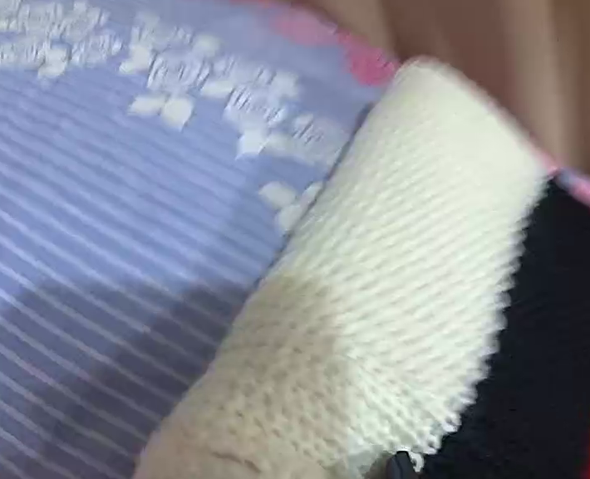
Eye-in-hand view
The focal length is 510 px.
Point (201, 463) is how far from the camera?
[A] 9.5 cm [B] 2.7 cm [C] 5.1 cm
=> A
Point (454, 324) is how far from the camera?
[A] 61.1 cm [B] 132.0 cm [C] 28.3 cm [D] 13.1 cm
=> D
Point (294, 276) is how far from the camera?
[A] 27.4 cm [B] 13.2 cm
=> B
Point (393, 184) is how far from the camera?
[A] 15.3 cm [B] 10.9 cm
=> A
Point (341, 239) is how far from the camera?
[A] 9.0 cm [B] 21.7 cm [C] 14.0 cm [D] 33.6 cm
=> C
Point (289, 461) is how far from the camera?
[A] 5.1 cm [B] 18.9 cm [C] 2.6 cm [D] 9.8 cm
=> D
Work out how far point (344, 465) is from the camera's viewpoint.
[A] 22.3 cm [B] 4.6 cm [C] 10.2 cm
=> C
What is the Euclidean distance between point (289, 461) and point (201, 463)?
[A] 1.8 cm [B] 5.6 cm [C] 9.7 cm [D] 3.2 cm
=> A
